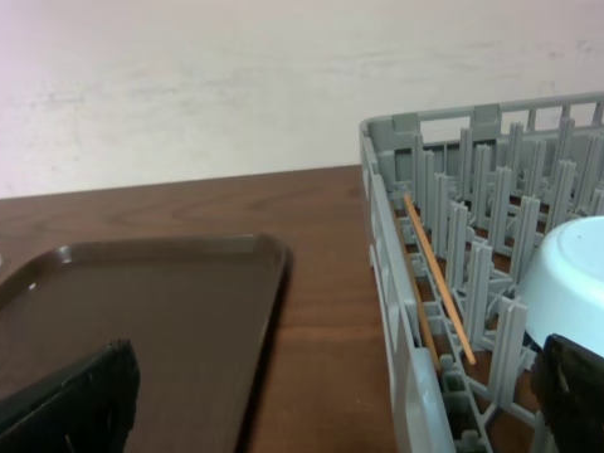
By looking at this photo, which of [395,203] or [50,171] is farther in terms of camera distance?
[50,171]

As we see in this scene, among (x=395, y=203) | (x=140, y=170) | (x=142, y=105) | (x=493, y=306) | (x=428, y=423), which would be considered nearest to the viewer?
(x=428, y=423)

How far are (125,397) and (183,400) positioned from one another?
0.748ft

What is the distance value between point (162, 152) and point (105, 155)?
0.305 ft

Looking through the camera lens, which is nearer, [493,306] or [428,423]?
[428,423]

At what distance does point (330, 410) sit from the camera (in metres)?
0.274

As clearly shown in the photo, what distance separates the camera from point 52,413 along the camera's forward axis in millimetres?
68

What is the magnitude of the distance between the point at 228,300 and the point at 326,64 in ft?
1.118

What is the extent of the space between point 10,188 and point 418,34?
2.220 feet

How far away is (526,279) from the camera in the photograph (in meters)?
0.247

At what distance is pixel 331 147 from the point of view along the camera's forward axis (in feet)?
1.976

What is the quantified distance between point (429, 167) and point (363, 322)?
8.30 inches

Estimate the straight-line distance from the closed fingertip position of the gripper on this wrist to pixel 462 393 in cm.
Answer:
19.0

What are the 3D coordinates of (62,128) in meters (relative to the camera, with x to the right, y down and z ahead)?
(-0.358, -0.146, 0.632)

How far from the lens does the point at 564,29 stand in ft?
1.604

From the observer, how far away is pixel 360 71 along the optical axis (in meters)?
0.542

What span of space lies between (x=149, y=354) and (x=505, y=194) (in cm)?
33.1

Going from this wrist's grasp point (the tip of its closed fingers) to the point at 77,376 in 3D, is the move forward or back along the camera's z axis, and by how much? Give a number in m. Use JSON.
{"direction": "back", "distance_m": 0.020}

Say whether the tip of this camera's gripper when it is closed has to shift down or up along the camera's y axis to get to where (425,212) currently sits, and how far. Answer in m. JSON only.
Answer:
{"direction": "up", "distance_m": 0.050}

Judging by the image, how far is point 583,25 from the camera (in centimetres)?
48.4

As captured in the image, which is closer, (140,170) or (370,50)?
(370,50)

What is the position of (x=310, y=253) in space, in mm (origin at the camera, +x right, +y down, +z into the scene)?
(10, 29, 437)

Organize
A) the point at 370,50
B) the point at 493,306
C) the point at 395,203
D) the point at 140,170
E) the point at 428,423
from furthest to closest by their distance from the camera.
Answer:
1. the point at 140,170
2. the point at 370,50
3. the point at 395,203
4. the point at 493,306
5. the point at 428,423

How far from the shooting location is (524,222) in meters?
0.304

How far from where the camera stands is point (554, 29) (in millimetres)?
490

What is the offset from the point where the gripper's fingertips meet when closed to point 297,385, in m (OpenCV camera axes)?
(-0.009, 0.080, 0.200)

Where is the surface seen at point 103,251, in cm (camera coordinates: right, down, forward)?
(-22.7, 2.8, 48.4)
